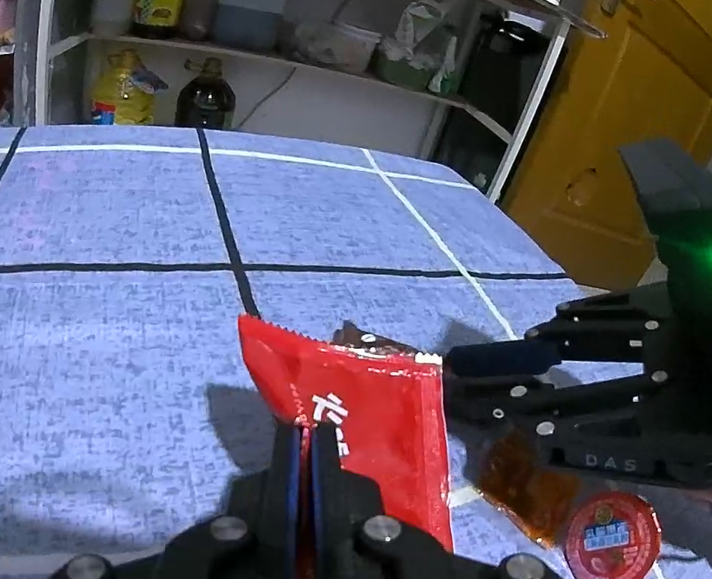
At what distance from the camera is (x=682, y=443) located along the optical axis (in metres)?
0.12

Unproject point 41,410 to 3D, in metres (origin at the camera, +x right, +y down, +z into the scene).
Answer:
(-0.120, 0.046, 0.143)

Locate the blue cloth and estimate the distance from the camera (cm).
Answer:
(46, 364), 16.0 cm

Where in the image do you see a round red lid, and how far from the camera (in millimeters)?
(612, 540), 153 millimeters

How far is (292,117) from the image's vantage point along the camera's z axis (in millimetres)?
1279

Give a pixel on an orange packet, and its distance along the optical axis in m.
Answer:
(526, 487), 0.193 m

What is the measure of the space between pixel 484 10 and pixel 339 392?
136.9 centimetres

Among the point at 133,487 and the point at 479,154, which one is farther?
the point at 479,154

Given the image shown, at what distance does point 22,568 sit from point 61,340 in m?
0.10

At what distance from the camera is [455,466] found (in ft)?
0.64

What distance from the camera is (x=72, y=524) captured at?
4.56 inches

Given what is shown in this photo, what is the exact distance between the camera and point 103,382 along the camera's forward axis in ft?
0.54

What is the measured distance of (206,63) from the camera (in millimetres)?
1031

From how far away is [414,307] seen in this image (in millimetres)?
280

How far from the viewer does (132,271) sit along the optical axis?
22.2cm

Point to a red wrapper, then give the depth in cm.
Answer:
(369, 409), 14.3 cm

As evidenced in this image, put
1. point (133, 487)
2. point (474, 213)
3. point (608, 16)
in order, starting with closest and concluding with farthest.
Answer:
point (133, 487) < point (474, 213) < point (608, 16)

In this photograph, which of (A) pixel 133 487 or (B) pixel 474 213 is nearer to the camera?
(A) pixel 133 487

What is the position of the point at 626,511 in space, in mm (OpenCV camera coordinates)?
(117, 89, 153)

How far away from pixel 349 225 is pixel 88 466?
244 millimetres

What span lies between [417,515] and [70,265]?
0.21 metres
